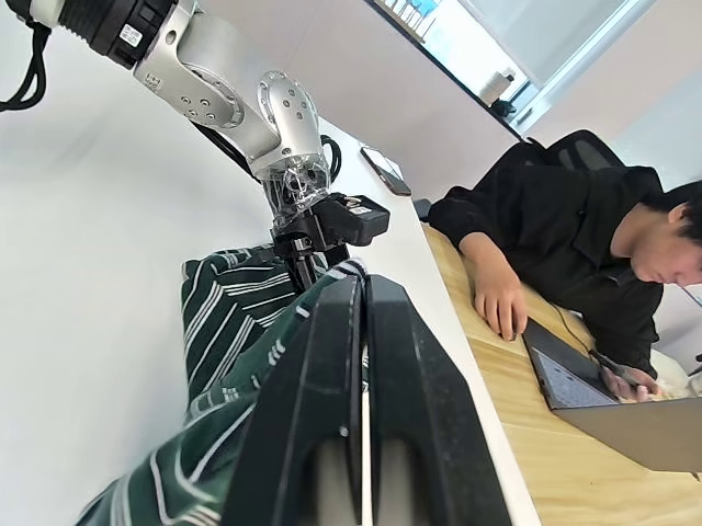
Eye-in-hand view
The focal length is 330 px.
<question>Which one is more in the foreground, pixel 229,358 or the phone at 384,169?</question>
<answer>pixel 229,358</answer>
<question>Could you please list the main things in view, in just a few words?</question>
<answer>Robot arm, gripper, striped cloth, phone, laptop, person, chair, tables</answer>
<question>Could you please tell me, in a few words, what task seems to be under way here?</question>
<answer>Folding or spreading a striped cloth</answer>
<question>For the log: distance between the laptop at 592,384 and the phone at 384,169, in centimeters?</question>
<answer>70.2 centimeters</answer>
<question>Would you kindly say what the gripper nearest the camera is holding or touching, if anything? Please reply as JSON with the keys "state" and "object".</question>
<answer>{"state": "holding", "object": "dark green cloth with white stripes"}</answer>
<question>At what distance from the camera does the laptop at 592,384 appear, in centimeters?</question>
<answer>75.8 centimeters</answer>
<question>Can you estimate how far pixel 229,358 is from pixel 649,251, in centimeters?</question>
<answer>87.0 centimeters</answer>
